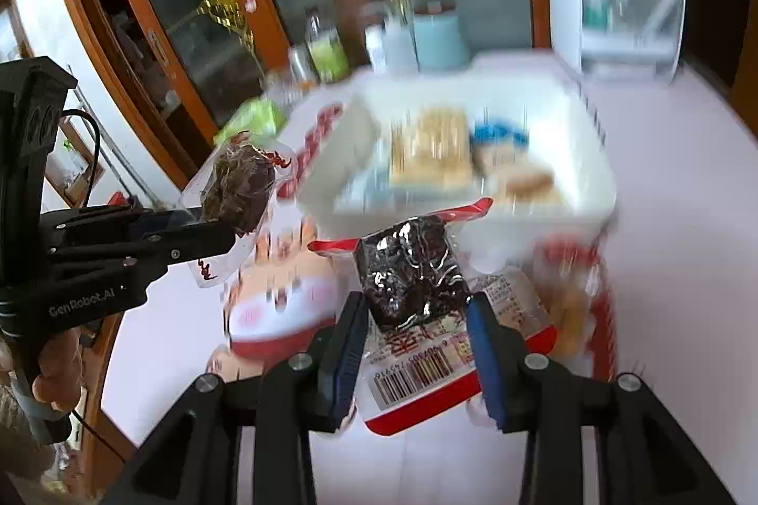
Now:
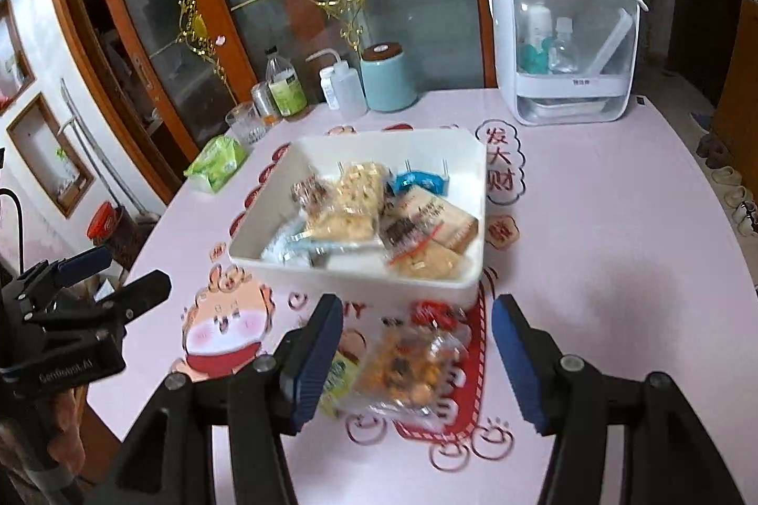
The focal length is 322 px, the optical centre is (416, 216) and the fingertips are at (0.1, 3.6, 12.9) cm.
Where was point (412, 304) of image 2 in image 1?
[538, 243]
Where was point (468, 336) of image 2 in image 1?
[599, 278]
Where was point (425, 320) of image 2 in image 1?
[561, 259]
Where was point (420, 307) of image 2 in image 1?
[550, 246]
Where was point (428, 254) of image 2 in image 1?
[534, 195]
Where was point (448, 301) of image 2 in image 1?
[577, 238]
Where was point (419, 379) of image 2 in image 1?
[559, 328]
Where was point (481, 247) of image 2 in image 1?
[611, 178]
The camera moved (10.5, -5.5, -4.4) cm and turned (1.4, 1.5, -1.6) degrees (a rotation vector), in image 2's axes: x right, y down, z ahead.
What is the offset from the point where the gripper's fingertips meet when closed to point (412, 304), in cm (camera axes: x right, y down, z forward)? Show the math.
In image 1: (538, 243)
Lens distortion: small
With the camera's turn undone = (538, 243) rotated by (-1.4, -1.5, 1.6) degrees = (528, 254)
Shift in x = 528 - 412 = 116 px
Pixels from centre = 528 - 416 = 112 px
Depth = (focal length * move right - pixels from centre * move ahead) / shift = (322 * 10.5 - 112 * (-4.4)) / 116 = (3381 - (-492.8)) / 116 = 3873.8 / 116 = 33.4 cm
Right of the camera ≈ -0.5 cm
Down from the camera ≈ 9.4 cm
Offset = (right, down, depth) - fingertips = (-0.5, 9.4, 33.4) - (0.1, 3.6, 12.9) = (-0.6, 5.8, 20.5) cm
Is that point where the fingertips would close? no
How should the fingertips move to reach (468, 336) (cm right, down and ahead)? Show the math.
In image 1: (599, 278)
Lens distortion: too large to triangulate
Depth by eye ≈ 31.6 cm
Right of the camera ≈ 5.4 cm
Down from the camera ≈ 12.5 cm
Offset = (right, down, depth) - fingertips = (5.4, 12.5, 31.6) - (0.1, 3.6, 12.9) = (5.3, 8.9, 18.7) cm
Is that point where the fingertips would close? no
